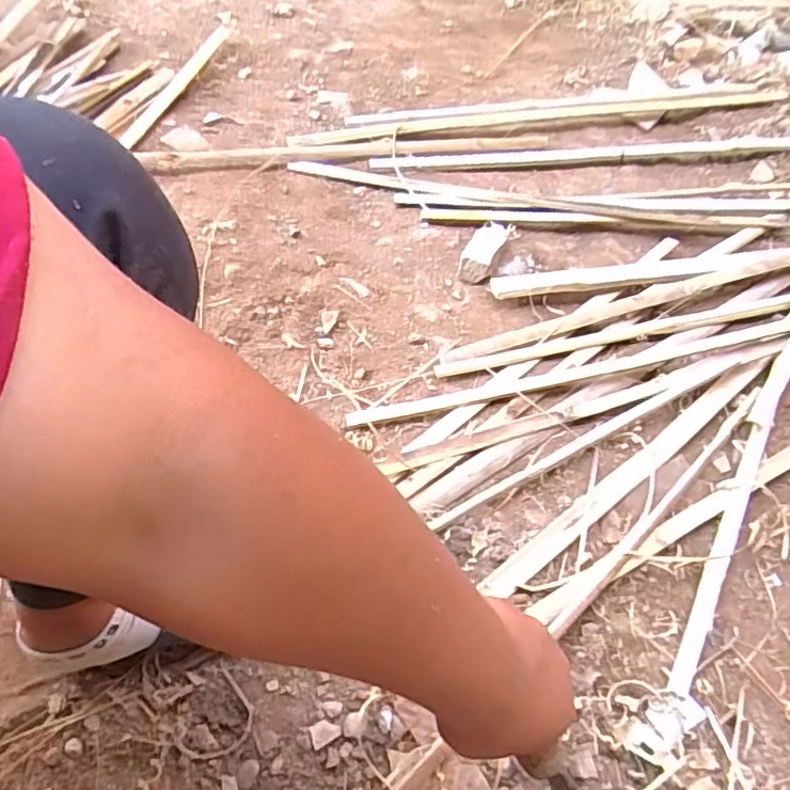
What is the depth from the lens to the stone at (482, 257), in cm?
87.0
